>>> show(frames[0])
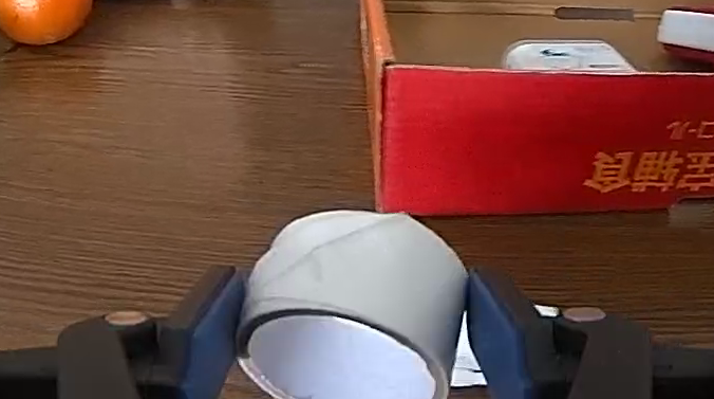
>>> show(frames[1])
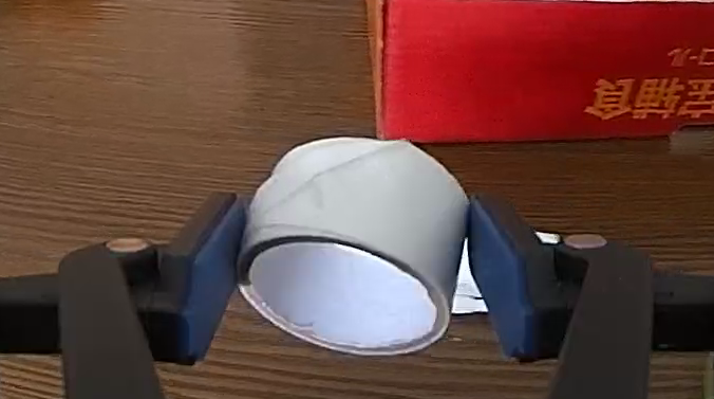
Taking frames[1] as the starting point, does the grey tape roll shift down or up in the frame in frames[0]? down
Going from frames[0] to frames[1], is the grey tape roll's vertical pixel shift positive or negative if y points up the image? positive
